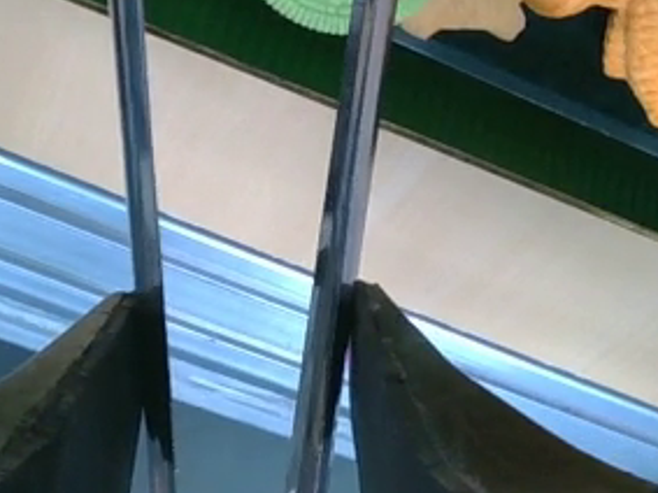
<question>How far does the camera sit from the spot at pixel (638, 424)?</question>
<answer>351 millimeters.</answer>
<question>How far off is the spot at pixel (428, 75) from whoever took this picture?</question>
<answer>222 millimeters.</answer>
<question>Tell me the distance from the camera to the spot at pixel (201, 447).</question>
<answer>382 millimeters.</answer>
